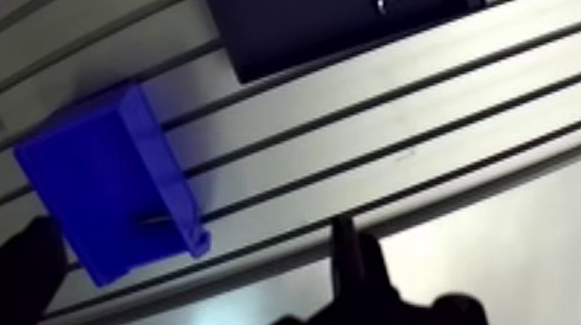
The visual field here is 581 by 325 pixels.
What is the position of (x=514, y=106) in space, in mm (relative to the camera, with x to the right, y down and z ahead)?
(210, -53, 491)

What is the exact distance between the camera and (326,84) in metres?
0.474

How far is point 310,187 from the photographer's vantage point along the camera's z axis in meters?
0.522

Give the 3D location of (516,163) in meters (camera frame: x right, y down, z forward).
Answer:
(0.222, 0.001, 0.518)

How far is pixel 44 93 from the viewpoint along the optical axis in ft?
1.522

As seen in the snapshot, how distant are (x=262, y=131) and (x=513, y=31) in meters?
0.242

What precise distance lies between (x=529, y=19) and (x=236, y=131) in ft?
0.923

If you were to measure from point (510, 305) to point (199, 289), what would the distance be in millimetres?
349

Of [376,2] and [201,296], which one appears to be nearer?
[376,2]

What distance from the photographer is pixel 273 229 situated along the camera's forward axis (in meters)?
0.538

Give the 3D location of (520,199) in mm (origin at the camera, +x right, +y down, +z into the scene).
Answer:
(231, 37, 525)

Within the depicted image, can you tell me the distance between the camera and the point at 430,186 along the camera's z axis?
0.528m

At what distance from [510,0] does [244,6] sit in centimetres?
23.0

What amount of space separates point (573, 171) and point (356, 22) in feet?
0.893

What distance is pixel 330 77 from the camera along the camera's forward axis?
1.547 feet

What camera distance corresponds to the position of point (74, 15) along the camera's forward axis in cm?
43.4

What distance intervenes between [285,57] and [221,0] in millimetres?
70

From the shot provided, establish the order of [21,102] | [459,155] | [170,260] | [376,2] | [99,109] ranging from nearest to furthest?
[99,109] → [376,2] → [21,102] → [459,155] → [170,260]

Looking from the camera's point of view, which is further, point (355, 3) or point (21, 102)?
point (21, 102)

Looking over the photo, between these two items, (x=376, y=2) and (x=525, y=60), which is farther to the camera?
(x=525, y=60)

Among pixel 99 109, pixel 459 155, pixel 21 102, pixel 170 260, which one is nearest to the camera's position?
pixel 99 109

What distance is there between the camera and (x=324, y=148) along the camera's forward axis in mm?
501

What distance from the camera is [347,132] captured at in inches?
19.49
